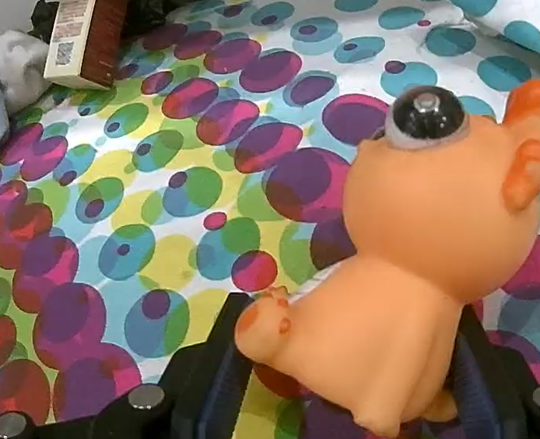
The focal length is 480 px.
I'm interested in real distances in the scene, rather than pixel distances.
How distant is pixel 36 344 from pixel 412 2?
238 mm

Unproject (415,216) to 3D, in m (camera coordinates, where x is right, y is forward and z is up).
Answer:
(0.027, 0.085, 0.000)

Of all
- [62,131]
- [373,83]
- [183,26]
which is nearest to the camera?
[373,83]

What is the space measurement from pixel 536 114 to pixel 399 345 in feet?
0.177

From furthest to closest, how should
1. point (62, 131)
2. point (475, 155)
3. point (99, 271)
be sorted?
point (62, 131)
point (99, 271)
point (475, 155)

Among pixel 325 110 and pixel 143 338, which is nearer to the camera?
pixel 143 338

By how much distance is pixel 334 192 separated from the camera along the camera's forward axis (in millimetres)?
164

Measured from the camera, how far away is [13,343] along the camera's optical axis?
161 mm

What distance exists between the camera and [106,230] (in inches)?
7.21

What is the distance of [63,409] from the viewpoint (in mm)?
141

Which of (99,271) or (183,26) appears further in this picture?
(183,26)

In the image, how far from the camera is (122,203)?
0.189 metres

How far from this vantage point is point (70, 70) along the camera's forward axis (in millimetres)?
221

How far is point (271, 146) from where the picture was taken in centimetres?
18.5

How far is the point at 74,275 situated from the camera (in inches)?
6.83

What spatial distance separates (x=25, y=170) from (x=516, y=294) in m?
0.226

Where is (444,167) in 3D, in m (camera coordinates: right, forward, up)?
(0.032, 0.083, 0.009)

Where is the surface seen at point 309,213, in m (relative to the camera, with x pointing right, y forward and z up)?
(0.013, 0.161, 0.002)

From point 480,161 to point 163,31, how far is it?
239 millimetres

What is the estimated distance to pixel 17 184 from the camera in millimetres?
219

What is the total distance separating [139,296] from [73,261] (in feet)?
0.127

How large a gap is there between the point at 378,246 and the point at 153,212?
0.365ft

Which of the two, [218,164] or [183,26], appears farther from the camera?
[183,26]
